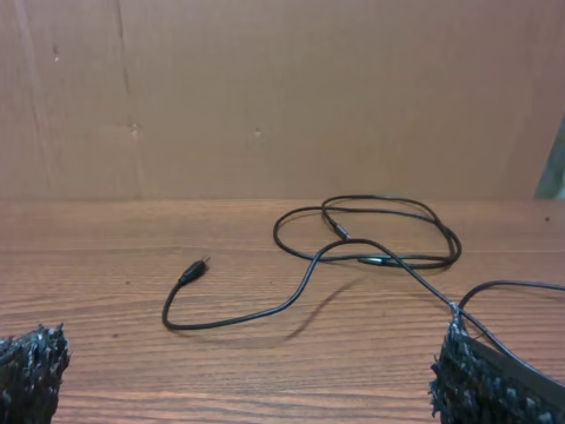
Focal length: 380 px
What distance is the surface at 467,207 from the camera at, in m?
The surface at 467,207 has a depth from the camera of 0.632 meters.
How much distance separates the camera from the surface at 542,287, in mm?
The distance between the lens and the surface at 542,287 is 442 millimeters.
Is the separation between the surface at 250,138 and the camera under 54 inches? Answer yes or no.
Yes.
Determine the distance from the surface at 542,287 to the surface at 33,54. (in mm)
The surface at 542,287 and the surface at 33,54 sit about 721 millimeters from each other.
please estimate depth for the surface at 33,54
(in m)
In camera coordinates, the surface at 33,54 has a depth of 0.520 meters.
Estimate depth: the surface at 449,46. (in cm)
The distance between the lens and the surface at 449,46 is 56.3 centimeters.
